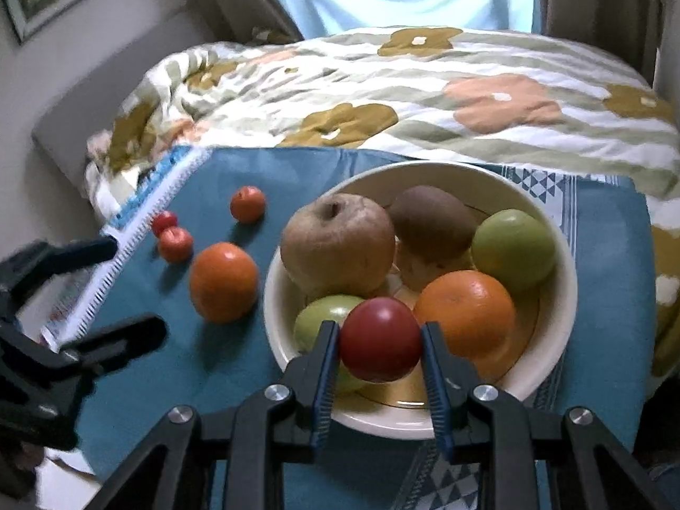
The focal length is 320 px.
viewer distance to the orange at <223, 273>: 20.8 centimetres
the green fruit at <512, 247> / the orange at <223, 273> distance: 18.9 centimetres
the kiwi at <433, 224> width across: 4.9 centimetres
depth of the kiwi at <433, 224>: 20.8 centimetres
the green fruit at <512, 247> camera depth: 17.2 centimetres
